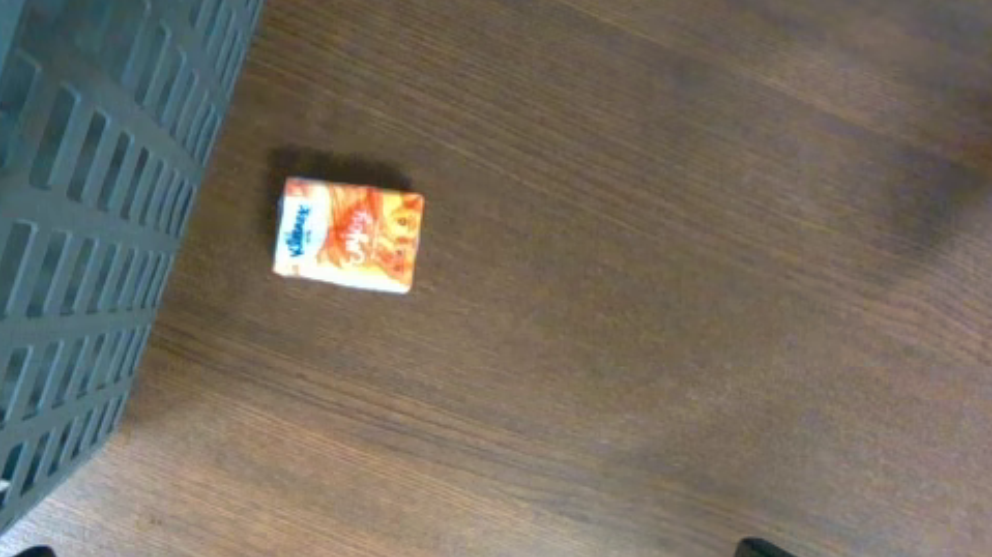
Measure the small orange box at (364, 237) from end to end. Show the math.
Physical span ≈ 7.3 cm
Endpoints: (281, 225), (416, 245)
Span in pixels = √((416 − 281)² + (245 − 225)²) = 136 px
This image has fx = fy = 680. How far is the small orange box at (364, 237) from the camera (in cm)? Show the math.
Distance from the camera = focal length × physical span / span in pixels = 680 × 7.3 / 136 = 36.5 cm
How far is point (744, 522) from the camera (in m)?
0.396
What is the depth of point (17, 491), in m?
0.234
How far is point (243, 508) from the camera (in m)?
0.392
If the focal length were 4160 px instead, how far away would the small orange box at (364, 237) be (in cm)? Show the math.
Distance from the camera = focal length × physical span / span in pixels = 4160 × 7.3 / 136 = 223.3 cm
